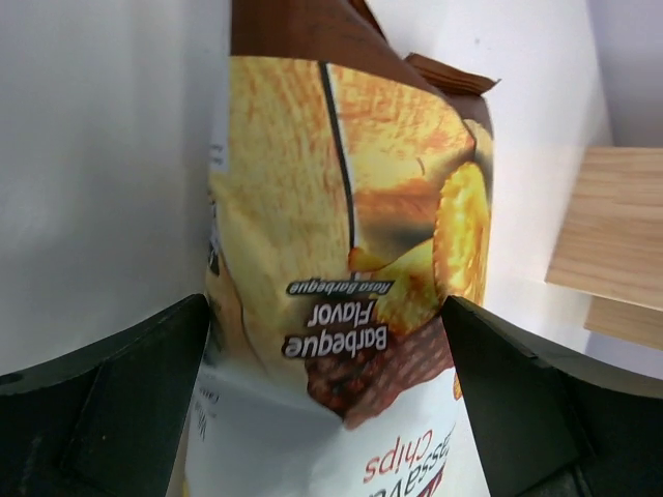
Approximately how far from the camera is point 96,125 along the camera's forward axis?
5.03 inches

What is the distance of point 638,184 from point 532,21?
0.28 metres

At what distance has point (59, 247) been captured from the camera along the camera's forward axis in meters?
0.13

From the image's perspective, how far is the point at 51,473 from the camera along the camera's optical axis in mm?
67

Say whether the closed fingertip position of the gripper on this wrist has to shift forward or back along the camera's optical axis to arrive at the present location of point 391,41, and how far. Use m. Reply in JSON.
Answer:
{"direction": "forward", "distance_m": 0.071}

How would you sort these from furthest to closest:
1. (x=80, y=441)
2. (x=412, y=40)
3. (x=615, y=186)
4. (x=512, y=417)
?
(x=615, y=186), (x=412, y=40), (x=512, y=417), (x=80, y=441)

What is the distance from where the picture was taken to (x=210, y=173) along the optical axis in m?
0.12

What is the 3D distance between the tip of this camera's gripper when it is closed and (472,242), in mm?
58

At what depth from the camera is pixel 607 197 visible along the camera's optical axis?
520 mm

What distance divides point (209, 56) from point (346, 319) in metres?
0.11

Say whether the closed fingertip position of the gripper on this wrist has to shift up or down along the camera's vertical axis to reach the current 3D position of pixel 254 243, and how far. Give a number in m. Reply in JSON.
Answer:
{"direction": "up", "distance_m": 0.022}

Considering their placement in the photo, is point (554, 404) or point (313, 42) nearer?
point (554, 404)

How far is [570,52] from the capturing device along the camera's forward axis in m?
0.43

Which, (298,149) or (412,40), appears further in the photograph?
(412,40)

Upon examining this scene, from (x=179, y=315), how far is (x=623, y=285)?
21.04 inches

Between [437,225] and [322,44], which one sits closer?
[322,44]

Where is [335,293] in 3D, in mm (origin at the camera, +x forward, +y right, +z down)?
(119, 1, 12)

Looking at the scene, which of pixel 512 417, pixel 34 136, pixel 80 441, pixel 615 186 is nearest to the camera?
pixel 80 441

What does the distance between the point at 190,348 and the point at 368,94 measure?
9.4 cm

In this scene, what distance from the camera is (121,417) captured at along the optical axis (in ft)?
0.28

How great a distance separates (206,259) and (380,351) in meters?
0.08

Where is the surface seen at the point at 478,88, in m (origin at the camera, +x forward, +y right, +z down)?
(0.203, 0.073, -0.083)

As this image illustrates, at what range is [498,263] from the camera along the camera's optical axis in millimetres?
402

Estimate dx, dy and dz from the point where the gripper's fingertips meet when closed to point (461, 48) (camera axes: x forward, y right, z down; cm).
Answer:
(12.4, 8.9, -15.9)

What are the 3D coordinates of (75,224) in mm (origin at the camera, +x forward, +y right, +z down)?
(129, -83, -9)

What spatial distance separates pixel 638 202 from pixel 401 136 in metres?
0.52

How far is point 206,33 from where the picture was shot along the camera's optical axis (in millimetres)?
147
